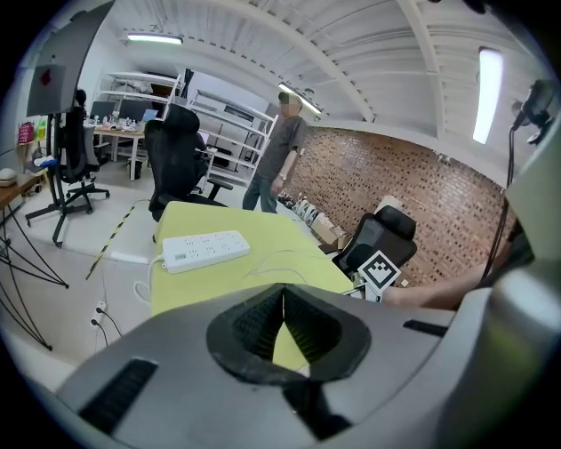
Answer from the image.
Of the two, the spot at (212, 155) and the spot at (283, 277), the one nearest the camera is the spot at (283, 277).
In this photo, of the spot at (292, 263) and the spot at (374, 235), the more distant one is the spot at (374, 235).
The distance of the spot at (267, 185) from the spot at (330, 98) is about 3168 mm.
The estimated depth of the spot at (267, 185) from the camera is 1305 mm.
Of the spot at (330, 98) and the spot at (177, 143), the lower depth value goes to the spot at (177, 143).
The distance of the spot at (292, 263) from the spot at (212, 155) is about 2392 mm.
